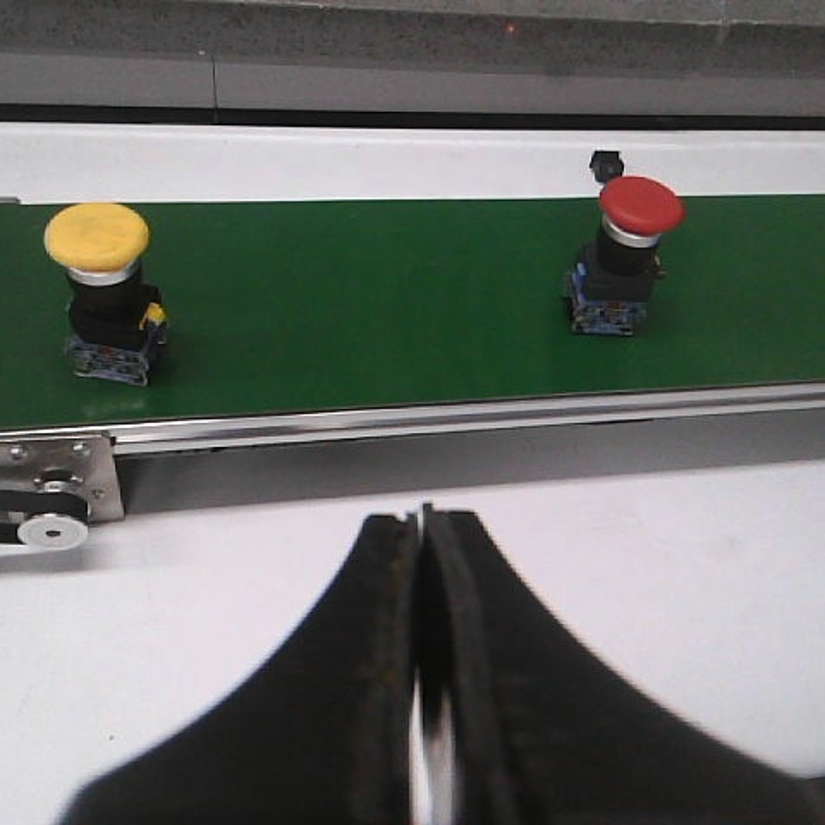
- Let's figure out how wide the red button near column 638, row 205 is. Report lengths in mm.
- approx. 37 millimetres
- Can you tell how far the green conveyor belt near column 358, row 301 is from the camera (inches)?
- approx. 16.5 inches
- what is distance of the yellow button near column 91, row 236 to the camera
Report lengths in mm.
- approx. 325 millimetres
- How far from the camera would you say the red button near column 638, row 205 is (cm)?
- approx. 37.7 centimetres
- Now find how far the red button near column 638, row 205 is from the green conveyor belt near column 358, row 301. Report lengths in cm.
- approx. 14.0 centimetres
